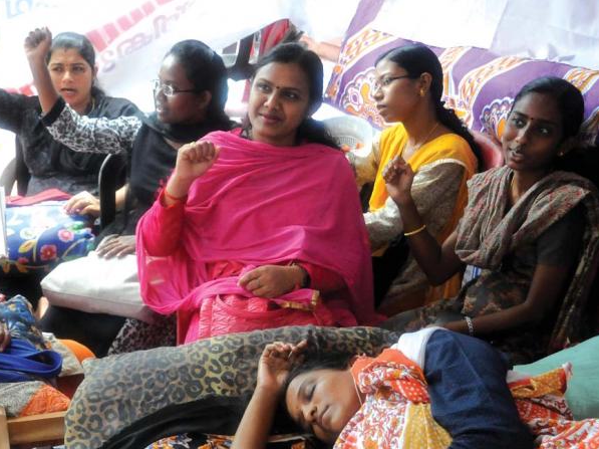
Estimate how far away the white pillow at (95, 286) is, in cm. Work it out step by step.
Edges: (40, 284), (141, 296)
Real span ≈ 30.5 cm
Span in the image = √((141 − 40)² + (296 − 284)²) = 102 px
Focal length ≈ 810 px
Depth = focal length × real span / span in the image = 810 × 30.5 / 102 = 242.2 cm
